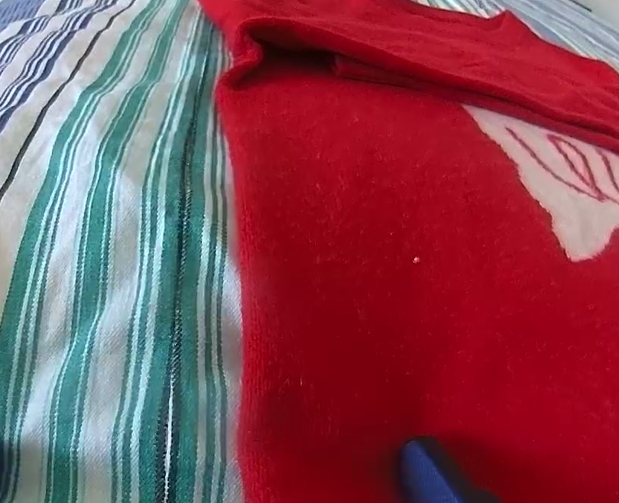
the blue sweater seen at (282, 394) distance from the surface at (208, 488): blue sweater not found
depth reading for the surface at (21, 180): 12.9 centimetres
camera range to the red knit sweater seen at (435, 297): 11.6 centimetres
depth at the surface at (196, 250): 12.1 centimetres
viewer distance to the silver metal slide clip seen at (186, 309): can't see any silver metal slide clip
